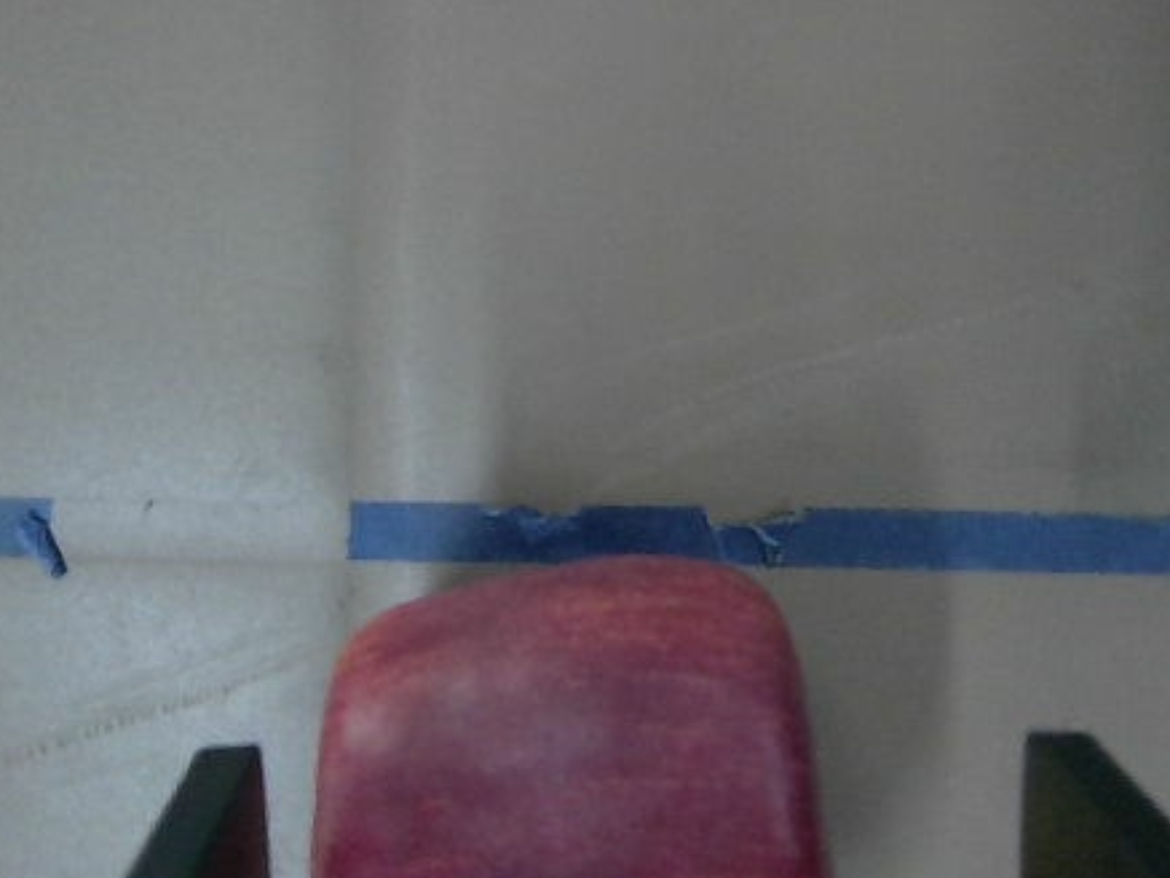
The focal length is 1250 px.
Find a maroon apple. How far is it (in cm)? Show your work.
Pixel: (566, 758)
Opposite edges: (319, 758), (807, 758)
Span in pixels = 807 - 319 = 488 px
Real span ≈ 6.1 cm
Distance from the camera = focal length × real span / span in pixels = 1250 × 6.1 / 488 = 15.6 cm
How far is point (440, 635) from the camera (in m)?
0.163
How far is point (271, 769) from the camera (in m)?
0.210
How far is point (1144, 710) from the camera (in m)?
0.202
